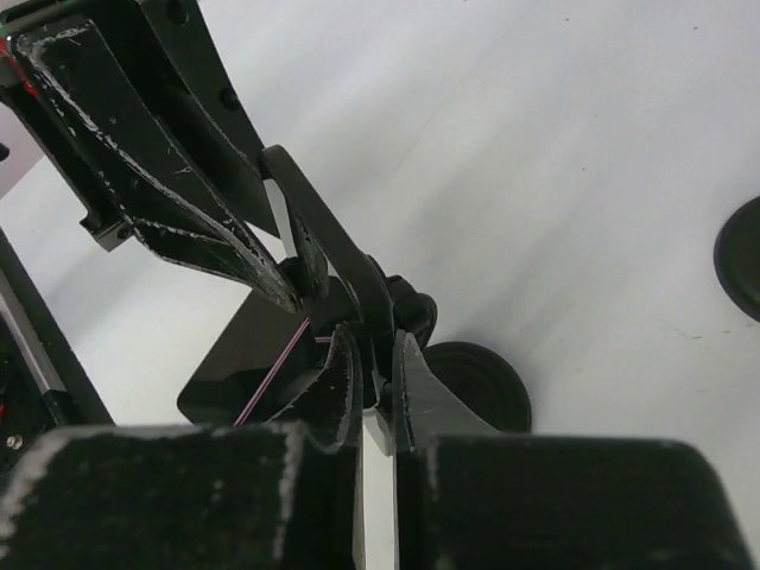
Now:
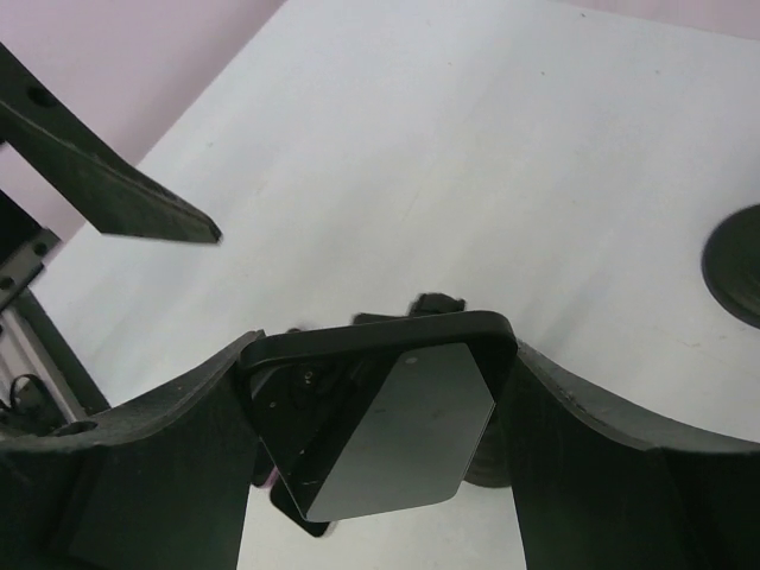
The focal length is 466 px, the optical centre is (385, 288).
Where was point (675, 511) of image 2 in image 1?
on the gripper
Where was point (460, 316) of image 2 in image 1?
moved
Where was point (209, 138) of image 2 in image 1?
hidden
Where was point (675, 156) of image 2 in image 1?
[701, 129]
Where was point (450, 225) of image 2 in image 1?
[446, 185]
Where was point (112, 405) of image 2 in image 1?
[74, 347]
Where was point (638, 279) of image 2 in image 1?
[643, 262]
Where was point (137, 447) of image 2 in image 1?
on the gripper
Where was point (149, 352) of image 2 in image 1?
[116, 294]
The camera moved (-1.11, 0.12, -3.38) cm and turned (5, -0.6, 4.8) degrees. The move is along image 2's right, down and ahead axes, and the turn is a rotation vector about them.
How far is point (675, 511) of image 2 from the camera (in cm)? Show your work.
Match in image 1: it moves with the camera, so can't triangulate
Estimated depth ≈ 5.7 cm
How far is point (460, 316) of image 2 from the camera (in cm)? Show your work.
Match in image 1: it moved, so can't triangulate
Estimated depth ≈ 11.5 cm
